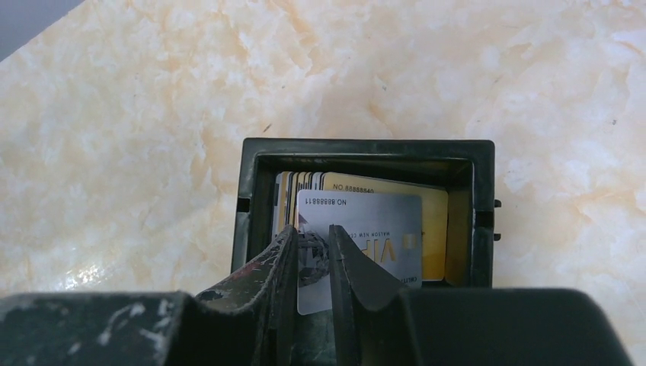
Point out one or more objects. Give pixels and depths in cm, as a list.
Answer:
- black box (366,149): 15.5 cm
- gold card (433,229): 17.9 cm

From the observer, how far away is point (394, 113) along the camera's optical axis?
0.232m

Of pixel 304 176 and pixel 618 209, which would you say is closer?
pixel 304 176

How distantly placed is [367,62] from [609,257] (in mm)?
197

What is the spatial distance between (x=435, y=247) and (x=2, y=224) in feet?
1.222

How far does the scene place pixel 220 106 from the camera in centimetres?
26.3

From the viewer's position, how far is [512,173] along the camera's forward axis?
211 millimetres

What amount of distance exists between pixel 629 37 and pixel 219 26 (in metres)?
0.289

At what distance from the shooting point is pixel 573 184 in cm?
20.2

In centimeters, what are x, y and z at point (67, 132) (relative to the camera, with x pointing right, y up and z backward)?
(-23.1, 4.8, -29.3)

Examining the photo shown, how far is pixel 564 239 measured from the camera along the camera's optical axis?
7.86 inches

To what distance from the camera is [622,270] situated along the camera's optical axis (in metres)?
0.191

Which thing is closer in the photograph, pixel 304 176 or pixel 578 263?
pixel 304 176

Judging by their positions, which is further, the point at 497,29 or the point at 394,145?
the point at 497,29

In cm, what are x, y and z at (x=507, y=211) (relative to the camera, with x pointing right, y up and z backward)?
(11.8, -1.7, -20.9)

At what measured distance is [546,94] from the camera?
21.2cm

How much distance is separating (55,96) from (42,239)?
0.130 m

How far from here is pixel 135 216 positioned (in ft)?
0.878
